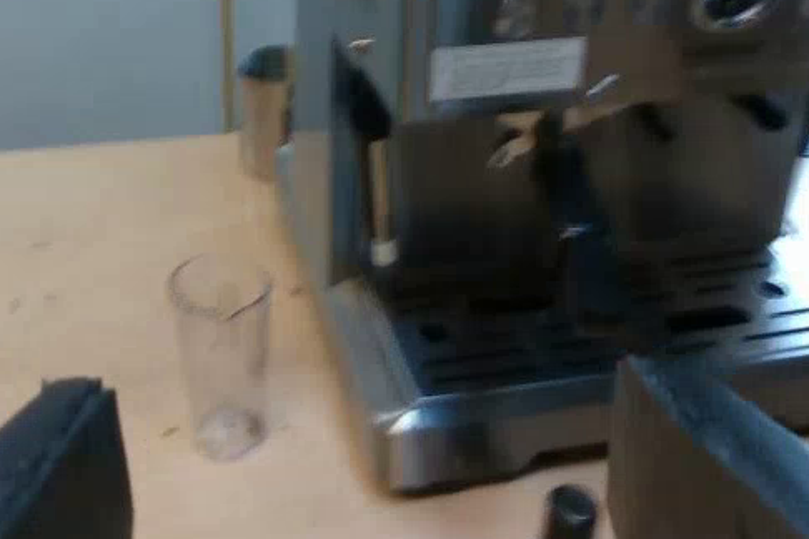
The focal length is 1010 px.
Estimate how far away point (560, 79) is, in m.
0.446
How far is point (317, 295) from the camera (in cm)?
64.3
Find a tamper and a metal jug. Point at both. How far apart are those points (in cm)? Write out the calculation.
Tamper: at (563, 538), depth ≈ 46.0 cm
Metal jug: at (263, 108), depth ≈ 77.8 cm
Difference in the image plane ≈ 28.0 cm
Depth difference = 77.8 - 46.0 = 31.8 cm
Distance = √(difference in the image plane² + depth difference²) = √(28.0² + 31.8²) = 42.4 cm
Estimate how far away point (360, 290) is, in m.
0.608
